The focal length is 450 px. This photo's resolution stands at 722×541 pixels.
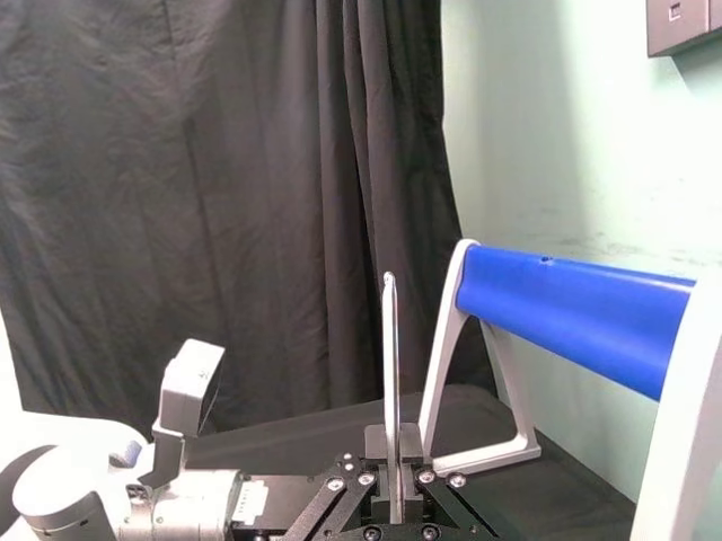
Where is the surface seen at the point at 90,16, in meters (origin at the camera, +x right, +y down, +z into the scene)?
(-0.713, -0.680, 1.144)

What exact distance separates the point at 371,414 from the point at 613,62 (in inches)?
27.27

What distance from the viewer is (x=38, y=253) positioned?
4.159 feet

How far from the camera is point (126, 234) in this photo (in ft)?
4.018

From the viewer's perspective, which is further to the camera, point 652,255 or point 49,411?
point 49,411

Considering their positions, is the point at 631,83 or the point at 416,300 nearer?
the point at 631,83

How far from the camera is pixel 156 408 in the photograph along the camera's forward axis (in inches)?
51.30

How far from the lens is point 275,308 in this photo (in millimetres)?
1186

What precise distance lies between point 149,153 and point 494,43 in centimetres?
91.8

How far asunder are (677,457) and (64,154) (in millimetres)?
1462

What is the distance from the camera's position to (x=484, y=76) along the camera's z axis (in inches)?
43.32

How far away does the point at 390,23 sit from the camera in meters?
0.895

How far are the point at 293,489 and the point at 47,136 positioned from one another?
1324 millimetres

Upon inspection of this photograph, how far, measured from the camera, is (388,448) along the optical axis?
15.3cm

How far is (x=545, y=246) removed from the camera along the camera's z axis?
969 mm

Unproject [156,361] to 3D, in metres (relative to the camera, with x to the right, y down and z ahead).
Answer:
(-0.604, 0.242, 1.277)

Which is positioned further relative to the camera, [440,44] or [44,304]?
[44,304]

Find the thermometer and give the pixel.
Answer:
(389,361)
